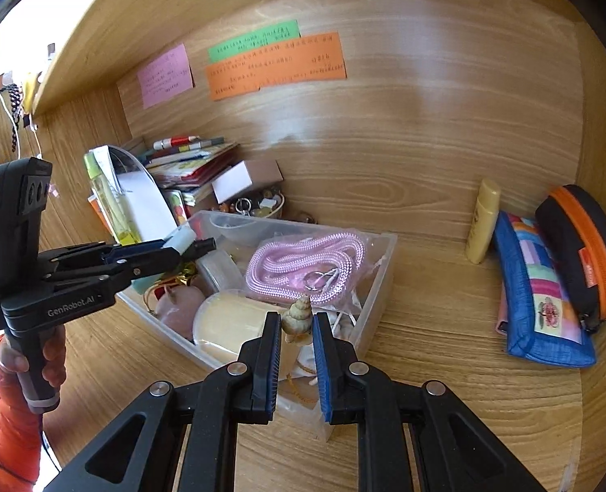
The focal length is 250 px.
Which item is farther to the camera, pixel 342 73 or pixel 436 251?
pixel 436 251

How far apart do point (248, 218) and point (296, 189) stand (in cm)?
11.9

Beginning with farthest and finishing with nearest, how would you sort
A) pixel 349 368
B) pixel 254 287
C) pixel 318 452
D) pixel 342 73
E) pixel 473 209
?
pixel 473 209, pixel 342 73, pixel 254 287, pixel 318 452, pixel 349 368

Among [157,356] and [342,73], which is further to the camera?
[342,73]

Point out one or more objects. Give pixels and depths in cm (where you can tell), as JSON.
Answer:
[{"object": "blue patchwork fabric pouch", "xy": [538, 306]}, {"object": "small beige spiral seashell", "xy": [298, 316], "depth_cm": 11.9}]

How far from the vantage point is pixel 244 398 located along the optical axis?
64mm

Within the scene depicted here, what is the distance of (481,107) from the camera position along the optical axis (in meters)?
0.200

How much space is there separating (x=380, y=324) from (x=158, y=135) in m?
0.505

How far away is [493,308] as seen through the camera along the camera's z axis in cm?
21.1

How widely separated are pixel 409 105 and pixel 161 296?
1.167ft

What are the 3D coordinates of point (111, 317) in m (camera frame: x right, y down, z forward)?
(-0.282, 0.102, 0.281)

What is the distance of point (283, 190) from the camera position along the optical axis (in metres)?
0.382

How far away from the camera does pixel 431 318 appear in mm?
222

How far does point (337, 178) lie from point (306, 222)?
8.4 cm

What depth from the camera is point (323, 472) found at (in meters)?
0.126

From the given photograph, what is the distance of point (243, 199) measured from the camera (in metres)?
0.334

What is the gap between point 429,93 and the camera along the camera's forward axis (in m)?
0.220

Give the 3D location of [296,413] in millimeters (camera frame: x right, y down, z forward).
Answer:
(-2, 84, 106)
